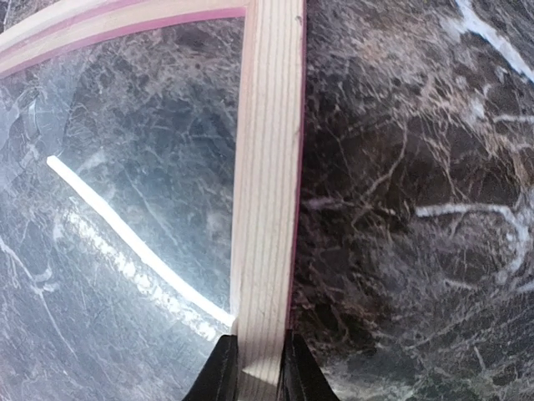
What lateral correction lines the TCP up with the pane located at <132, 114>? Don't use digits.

five centimetres to the left

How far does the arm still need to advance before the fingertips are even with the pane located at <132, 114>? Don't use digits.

five centimetres

